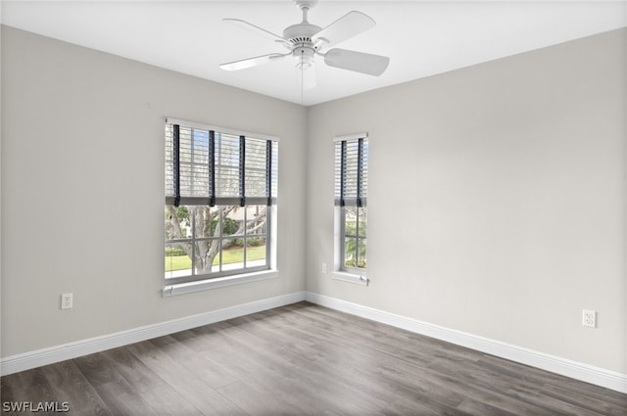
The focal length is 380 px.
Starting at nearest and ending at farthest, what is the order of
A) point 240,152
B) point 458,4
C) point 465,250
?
point 458,4, point 465,250, point 240,152

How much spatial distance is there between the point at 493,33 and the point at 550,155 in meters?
1.05

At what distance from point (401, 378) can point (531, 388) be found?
0.92m

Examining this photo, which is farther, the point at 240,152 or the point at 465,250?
the point at 240,152

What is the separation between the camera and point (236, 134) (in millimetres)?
4180

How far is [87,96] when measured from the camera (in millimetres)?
3145

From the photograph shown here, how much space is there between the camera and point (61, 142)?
9.87ft

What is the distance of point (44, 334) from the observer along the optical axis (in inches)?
116

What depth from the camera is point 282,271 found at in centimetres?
473

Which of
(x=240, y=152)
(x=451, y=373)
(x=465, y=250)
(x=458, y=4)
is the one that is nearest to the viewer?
(x=458, y=4)

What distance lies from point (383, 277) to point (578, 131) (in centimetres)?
223

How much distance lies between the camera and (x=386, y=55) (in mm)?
3184

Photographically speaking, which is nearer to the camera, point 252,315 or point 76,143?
point 76,143

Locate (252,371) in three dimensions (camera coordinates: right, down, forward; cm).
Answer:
(-47, 127, 290)

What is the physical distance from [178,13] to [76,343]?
107 inches

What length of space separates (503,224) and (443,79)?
1.49 metres

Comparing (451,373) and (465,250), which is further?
(465,250)

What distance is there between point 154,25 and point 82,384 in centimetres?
262

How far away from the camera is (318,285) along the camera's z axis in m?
4.82

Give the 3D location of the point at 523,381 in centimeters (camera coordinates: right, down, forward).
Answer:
(157, 129, 280)

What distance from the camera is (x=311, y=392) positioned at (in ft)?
8.53

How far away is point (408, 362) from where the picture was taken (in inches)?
122

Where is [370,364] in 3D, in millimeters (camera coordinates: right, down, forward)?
(467, 1276, 3055)
